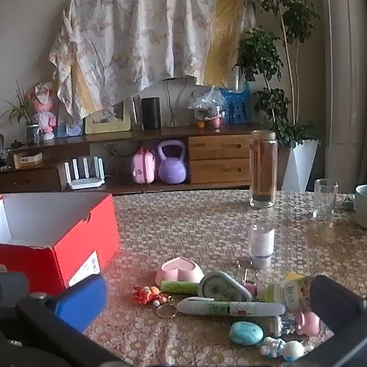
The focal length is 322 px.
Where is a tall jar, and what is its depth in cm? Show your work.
Position in the image: (263, 170)
Edges: (262, 207), (264, 130)
Size in the image = √((264 - 262)² + (207 - 130)²) = 77 px
Actual size ≈ 18.1 cm
Distance from the camera = focal length × actual size / size in the image = 322 × 18.1 / 77 = 75.7 cm
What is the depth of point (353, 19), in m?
1.55
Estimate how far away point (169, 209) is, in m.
0.76
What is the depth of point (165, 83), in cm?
204.9
